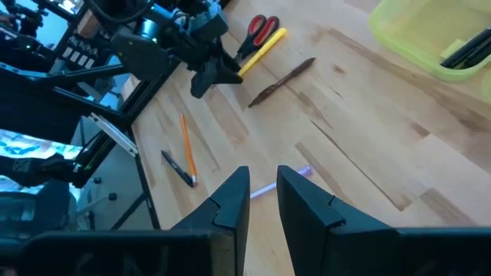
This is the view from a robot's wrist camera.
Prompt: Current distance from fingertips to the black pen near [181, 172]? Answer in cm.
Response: Roughly 43.1 centimeters.

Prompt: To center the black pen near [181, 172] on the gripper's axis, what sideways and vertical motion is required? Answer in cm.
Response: Left: 14.0 centimeters and down: 19.5 centimeters.

